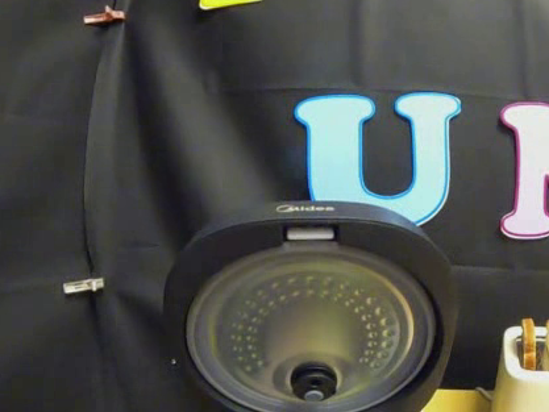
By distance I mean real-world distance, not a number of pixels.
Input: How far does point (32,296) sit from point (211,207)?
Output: They're about 446 millimeters apart.
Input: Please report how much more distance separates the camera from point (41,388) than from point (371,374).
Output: Looks like 371 millimeters.
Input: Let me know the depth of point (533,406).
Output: The depth is 430 millimeters.
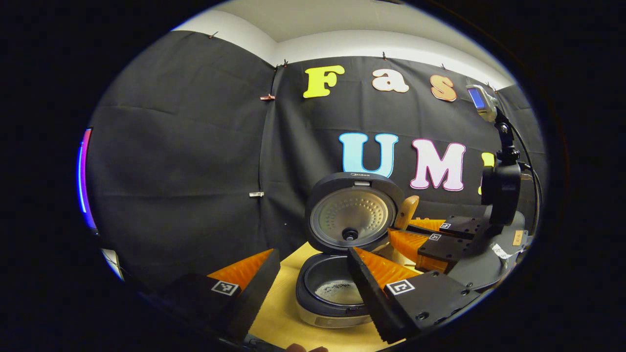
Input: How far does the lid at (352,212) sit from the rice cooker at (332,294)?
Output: They're about 269 millimeters apart.
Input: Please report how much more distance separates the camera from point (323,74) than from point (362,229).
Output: Looks like 491 millimeters.
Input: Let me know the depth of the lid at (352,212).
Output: The depth is 355 millimeters.
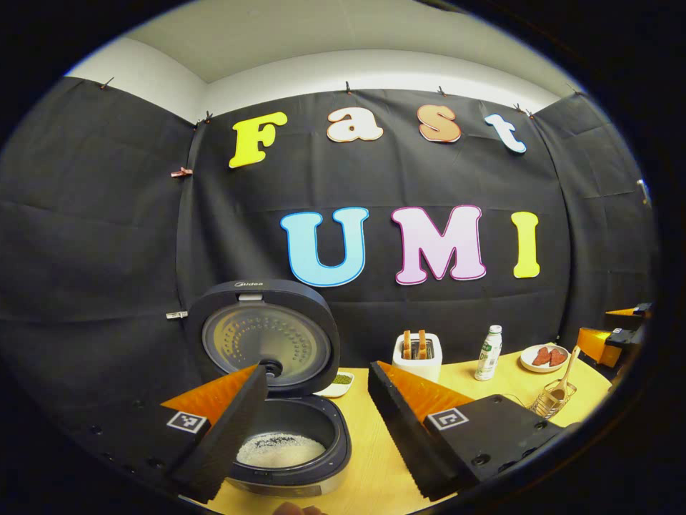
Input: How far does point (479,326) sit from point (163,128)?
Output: They're about 1711 millimeters apart.
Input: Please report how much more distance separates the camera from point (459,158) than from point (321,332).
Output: Looks like 457 millimeters.
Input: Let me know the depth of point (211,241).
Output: The depth is 856 millimeters.
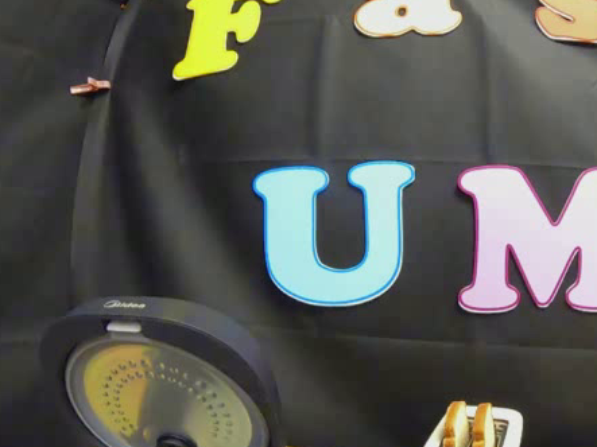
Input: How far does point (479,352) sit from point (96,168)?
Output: They're about 1030 millimeters apart.
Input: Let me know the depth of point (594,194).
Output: The depth is 658 millimeters.
